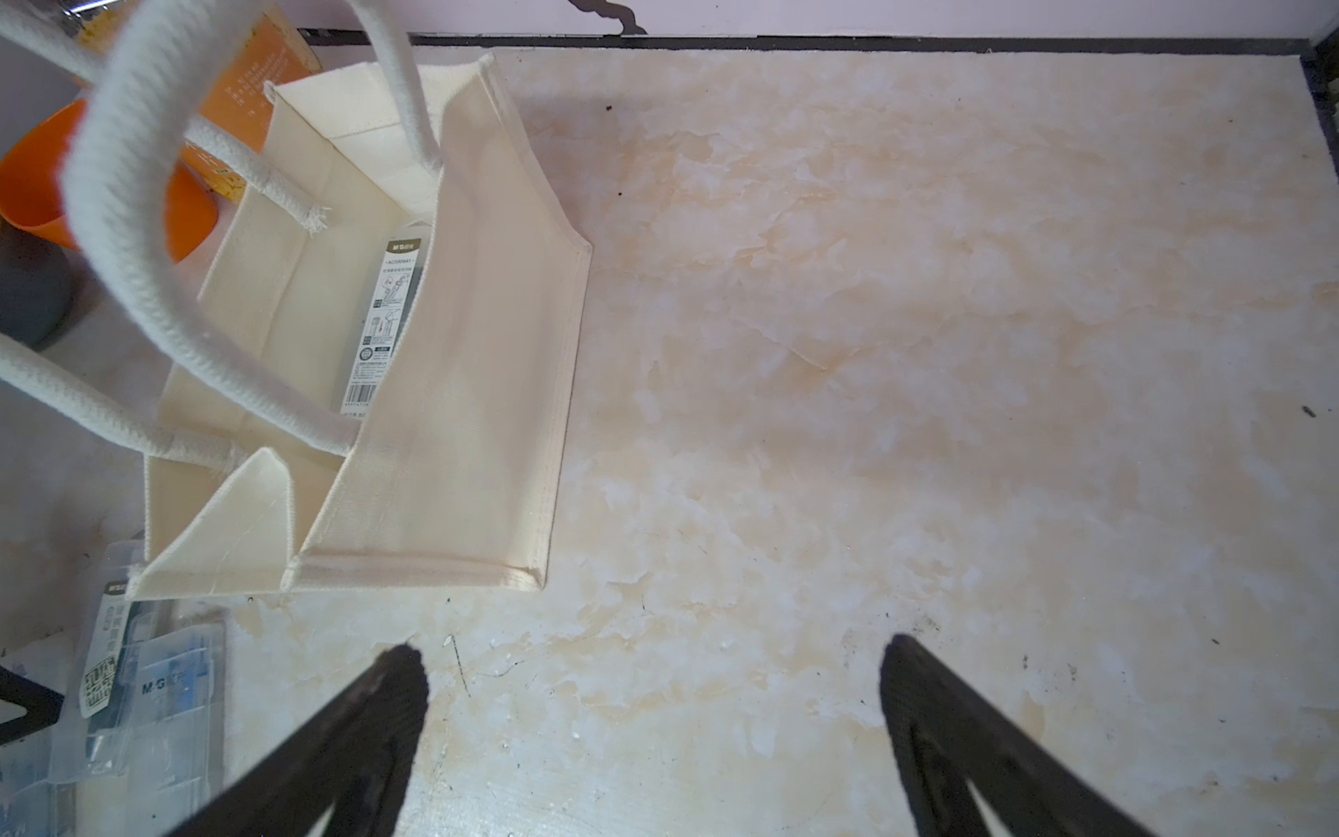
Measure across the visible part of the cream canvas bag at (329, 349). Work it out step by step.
Real size ≈ 22.8 cm
Edge pixels: (323, 73), (335, 588)
Size in pixels = √((335 - 323)² + (588 - 73)²) = 515 px
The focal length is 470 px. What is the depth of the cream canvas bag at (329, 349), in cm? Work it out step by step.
Distance from the camera = focal length · real size / size in pixels = 470 · 22.8 / 515 = 20.8 cm
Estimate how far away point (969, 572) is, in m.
0.278
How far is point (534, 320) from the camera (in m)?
0.292
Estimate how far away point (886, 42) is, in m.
0.410
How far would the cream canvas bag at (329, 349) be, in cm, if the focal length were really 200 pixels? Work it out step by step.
Distance from the camera = focal length · real size / size in pixels = 200 · 22.8 / 515 = 8.9 cm
